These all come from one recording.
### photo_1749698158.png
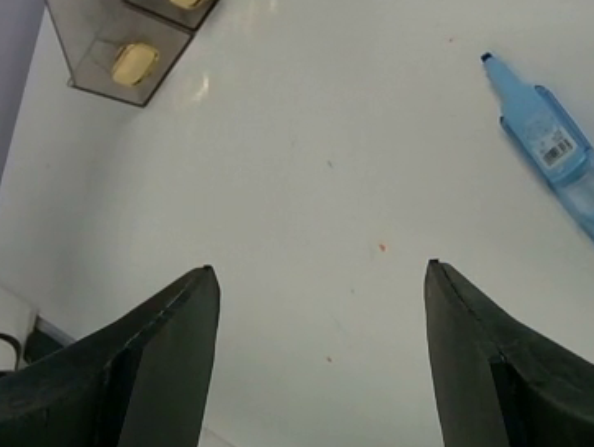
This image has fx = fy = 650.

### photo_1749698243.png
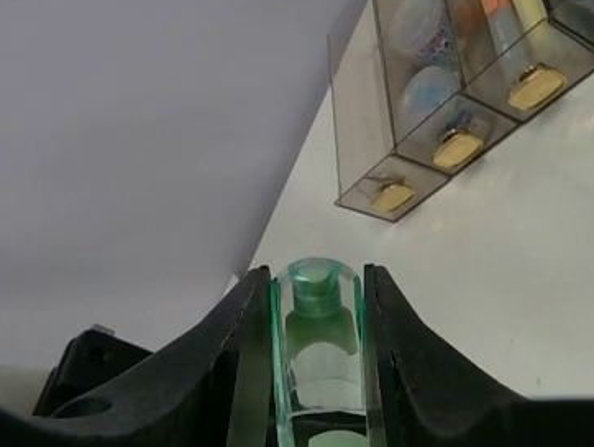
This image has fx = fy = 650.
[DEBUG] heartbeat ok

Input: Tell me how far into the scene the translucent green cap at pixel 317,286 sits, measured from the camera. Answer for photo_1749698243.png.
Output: 138 mm
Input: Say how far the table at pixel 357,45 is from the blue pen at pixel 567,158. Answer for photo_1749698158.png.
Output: 158 mm
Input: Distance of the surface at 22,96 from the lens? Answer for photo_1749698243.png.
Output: 693 mm
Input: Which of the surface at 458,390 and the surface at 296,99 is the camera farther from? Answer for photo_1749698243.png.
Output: the surface at 296,99
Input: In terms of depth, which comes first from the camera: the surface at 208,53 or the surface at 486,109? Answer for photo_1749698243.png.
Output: the surface at 486,109
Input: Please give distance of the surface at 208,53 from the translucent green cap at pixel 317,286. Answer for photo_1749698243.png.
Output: 638 mm
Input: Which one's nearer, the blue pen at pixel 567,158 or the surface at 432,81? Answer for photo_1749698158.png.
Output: the blue pen at pixel 567,158
